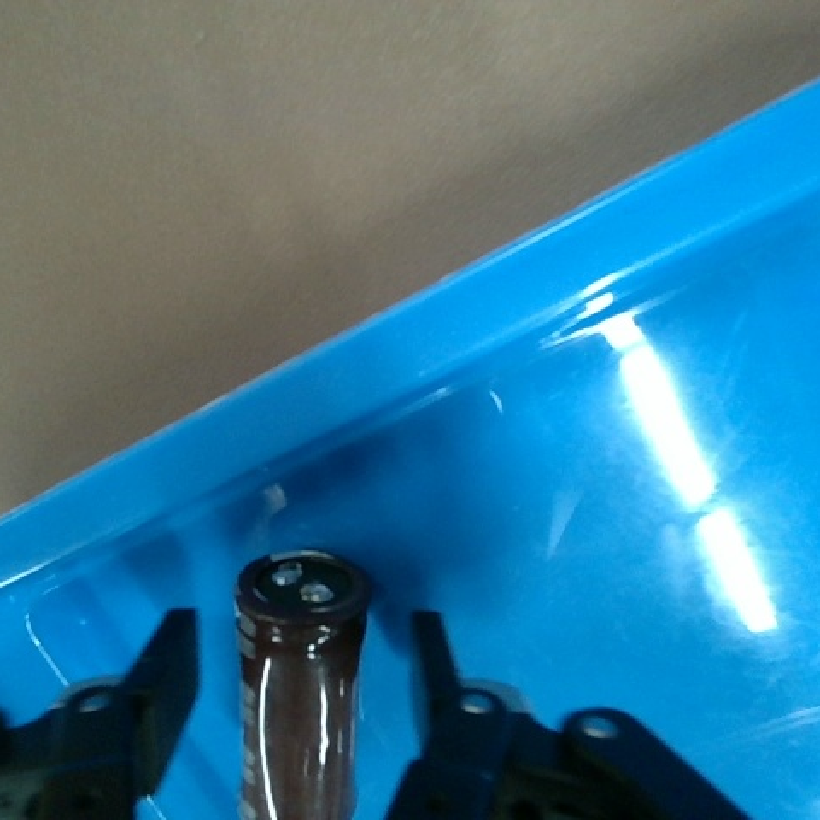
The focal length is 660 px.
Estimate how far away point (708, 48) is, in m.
0.118
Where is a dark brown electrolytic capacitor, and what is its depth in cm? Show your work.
Pixel: (299, 684)
Opposite edges: (241, 685), (357, 685)
Span in the image = 357 − 241 = 116 px
Physical span ≈ 2.3 cm
Depth = focal length × physical span / span in the image = 660 × 2.3 / 116 = 13.1 cm
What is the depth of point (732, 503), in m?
0.134
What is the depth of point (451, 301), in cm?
10.4
